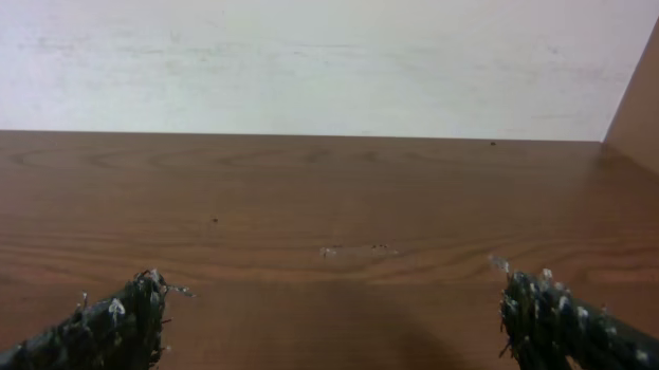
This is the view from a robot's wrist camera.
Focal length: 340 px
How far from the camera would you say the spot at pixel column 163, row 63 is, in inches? 21.3 inches
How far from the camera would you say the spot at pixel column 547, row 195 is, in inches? 19.0 inches
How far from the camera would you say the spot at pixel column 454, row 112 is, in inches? 23.9 inches
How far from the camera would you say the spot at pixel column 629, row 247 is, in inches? 15.3 inches
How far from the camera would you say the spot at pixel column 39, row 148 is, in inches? 20.8 inches
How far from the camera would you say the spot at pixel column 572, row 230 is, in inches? 16.2 inches
